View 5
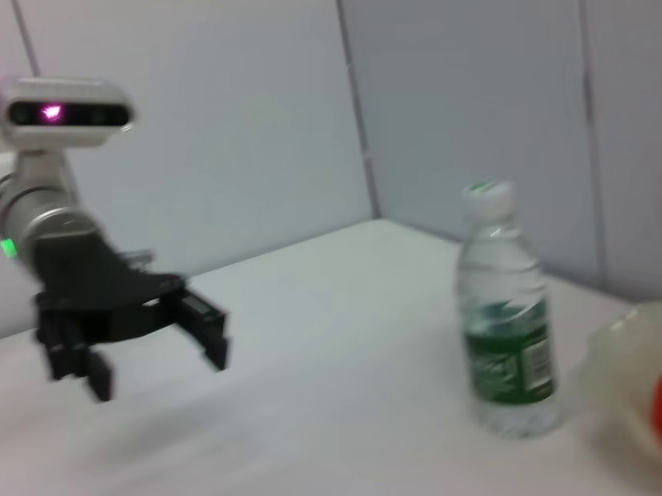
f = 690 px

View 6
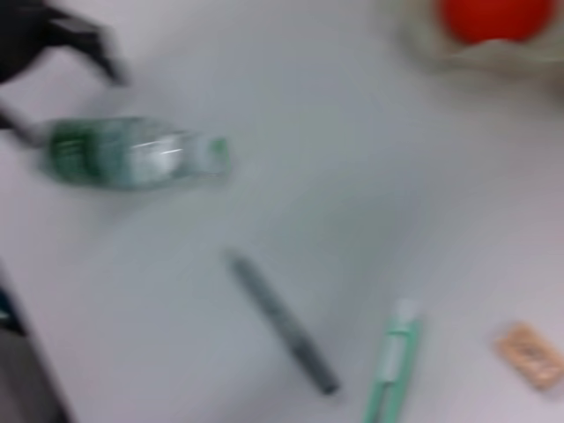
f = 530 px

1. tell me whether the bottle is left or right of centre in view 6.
Left.
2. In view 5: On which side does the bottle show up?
Right.
